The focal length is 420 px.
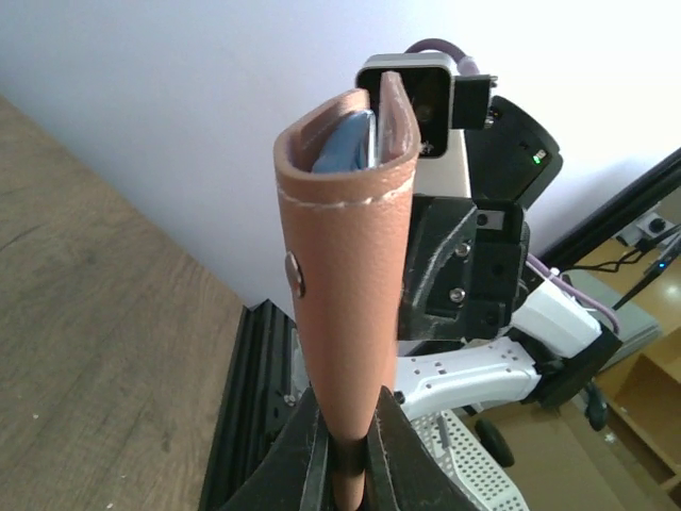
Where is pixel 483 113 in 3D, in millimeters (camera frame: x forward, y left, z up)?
(185, -62, 65)

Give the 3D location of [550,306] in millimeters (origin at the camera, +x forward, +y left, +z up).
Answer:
(394, -196, -45)

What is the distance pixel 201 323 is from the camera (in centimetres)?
52.2

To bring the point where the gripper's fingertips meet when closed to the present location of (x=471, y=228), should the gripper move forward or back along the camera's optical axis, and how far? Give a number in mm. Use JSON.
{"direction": "forward", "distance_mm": 88}

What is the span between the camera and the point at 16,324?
32.1cm

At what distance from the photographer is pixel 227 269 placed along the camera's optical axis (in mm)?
687

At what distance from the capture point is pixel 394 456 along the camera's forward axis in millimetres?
62

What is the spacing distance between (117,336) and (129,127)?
338 mm

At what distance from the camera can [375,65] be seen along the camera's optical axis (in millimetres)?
181

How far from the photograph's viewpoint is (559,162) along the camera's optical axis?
0.909 feet

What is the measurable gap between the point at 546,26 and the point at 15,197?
2.287 ft

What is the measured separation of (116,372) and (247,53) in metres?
0.440

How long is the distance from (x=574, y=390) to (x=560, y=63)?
46.4 cm

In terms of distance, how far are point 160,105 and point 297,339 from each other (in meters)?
0.413

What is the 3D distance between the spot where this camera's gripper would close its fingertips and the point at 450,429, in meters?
0.759

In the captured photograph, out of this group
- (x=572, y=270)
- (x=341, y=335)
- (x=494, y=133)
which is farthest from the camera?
(x=572, y=270)

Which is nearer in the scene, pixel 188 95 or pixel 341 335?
pixel 341 335

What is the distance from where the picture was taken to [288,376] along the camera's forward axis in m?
0.591

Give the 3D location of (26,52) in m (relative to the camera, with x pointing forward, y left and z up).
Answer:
(0.542, 0.419, 0.271)

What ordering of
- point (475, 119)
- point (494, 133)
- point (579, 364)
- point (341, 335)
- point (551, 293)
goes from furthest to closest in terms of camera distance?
1. point (579, 364)
2. point (551, 293)
3. point (494, 133)
4. point (475, 119)
5. point (341, 335)

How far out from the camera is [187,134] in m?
0.602

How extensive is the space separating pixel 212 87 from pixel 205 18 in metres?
0.086

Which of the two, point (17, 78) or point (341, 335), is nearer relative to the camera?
point (341, 335)

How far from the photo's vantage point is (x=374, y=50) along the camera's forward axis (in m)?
0.586

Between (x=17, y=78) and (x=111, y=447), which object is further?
(x=17, y=78)

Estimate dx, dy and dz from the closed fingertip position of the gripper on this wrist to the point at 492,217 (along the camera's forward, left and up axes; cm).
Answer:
(11.2, -7.3, 5.5)

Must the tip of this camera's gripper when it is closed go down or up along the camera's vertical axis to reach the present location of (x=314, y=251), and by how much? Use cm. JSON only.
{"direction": "up", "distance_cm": 3.6}
